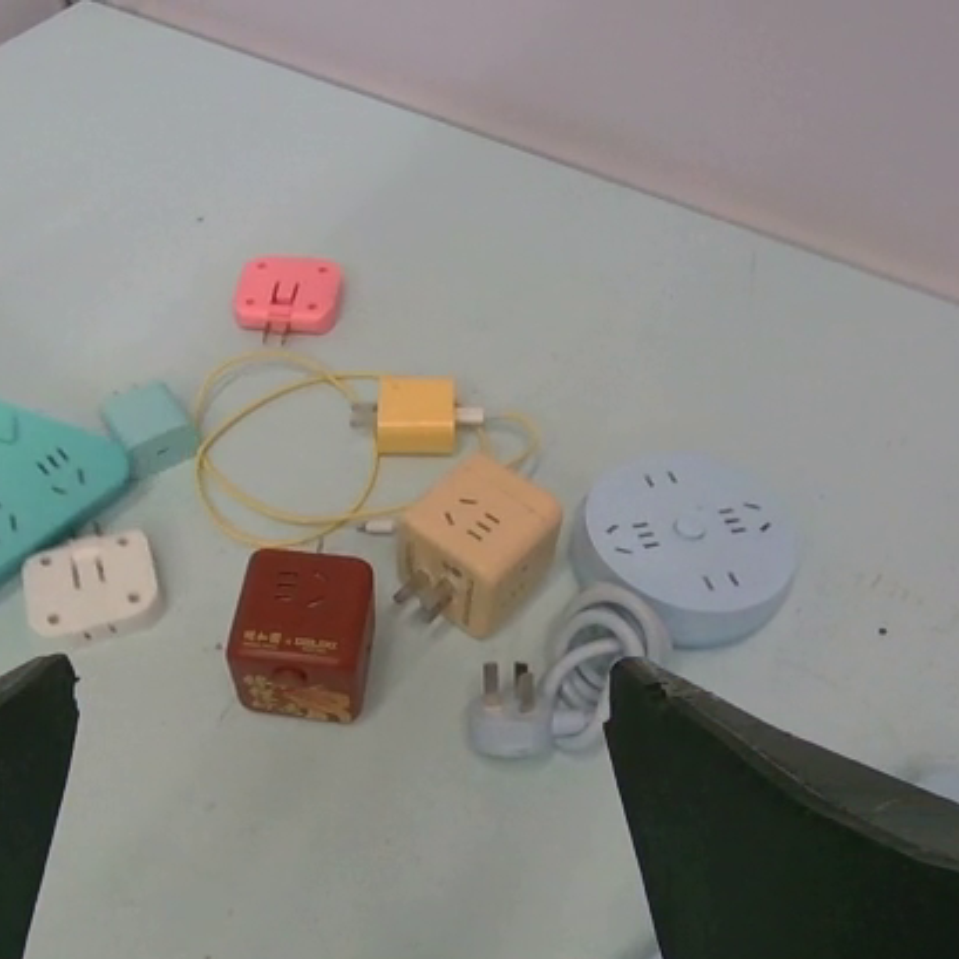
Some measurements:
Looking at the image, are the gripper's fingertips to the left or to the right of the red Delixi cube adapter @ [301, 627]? right
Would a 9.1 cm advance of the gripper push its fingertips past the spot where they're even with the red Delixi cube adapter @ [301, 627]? No
